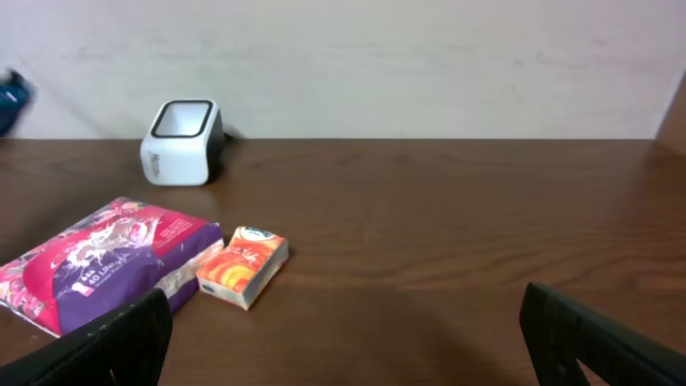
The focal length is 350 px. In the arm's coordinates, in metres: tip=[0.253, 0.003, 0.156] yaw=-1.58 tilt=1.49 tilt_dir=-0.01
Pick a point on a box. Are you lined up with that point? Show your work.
Box: pixel (237, 272)
Spot straight below the gripper: below the picture
Offset right in the picture ≈ -0.089 m
Offset up in the picture ≈ 0.156 m
Picture right, in the arm's axes = (cos(yaw), sin(yaw)) = (cos(-1.58), sin(-1.58)) = (-0.009, -1.000)
Picture up, in the arm's axes = (-sin(yaw), cos(yaw)) = (1.000, -0.009)
Move = offset right * picture right + offset up * picture up = -0.089 * (-0.009, -1.000) + 0.156 * (1.000, -0.009) = (0.157, 0.088) m
Goal = tip + move = (0.253, 0.003) + (0.157, 0.088) = (0.410, 0.091) m
Length of the move = sqrt(0.157^2 + 0.088^2) = 0.180 m
Lined up (within 0.02 m)? 0.180 >= 0.02, so no
